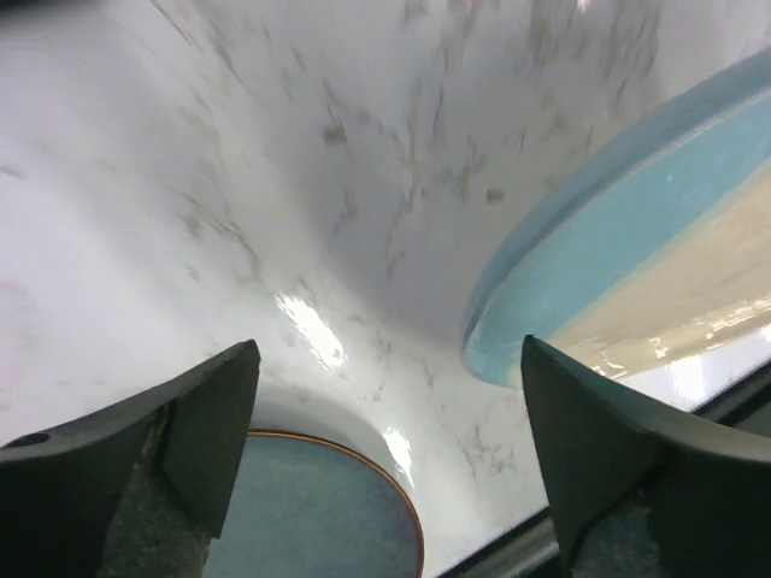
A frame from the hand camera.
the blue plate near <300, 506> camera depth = 25.6 cm
